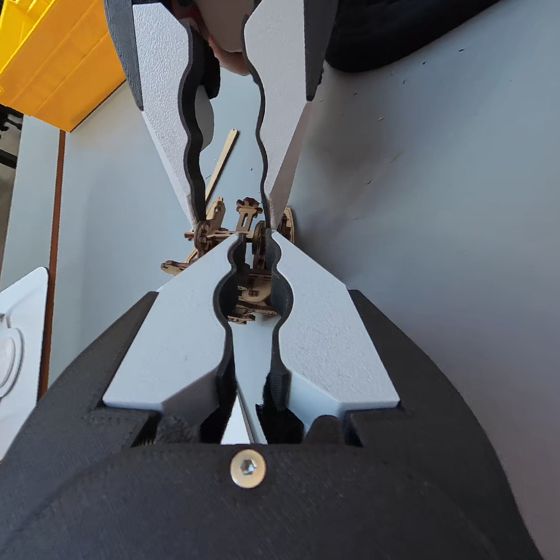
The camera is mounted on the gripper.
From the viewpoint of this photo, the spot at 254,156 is 24cm away.
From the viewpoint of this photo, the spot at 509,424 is 14cm away.
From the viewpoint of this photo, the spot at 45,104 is 37cm away.
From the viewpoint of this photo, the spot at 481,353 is 15cm away.
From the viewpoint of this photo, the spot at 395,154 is 18cm away.
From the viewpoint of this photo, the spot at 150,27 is 12cm away.
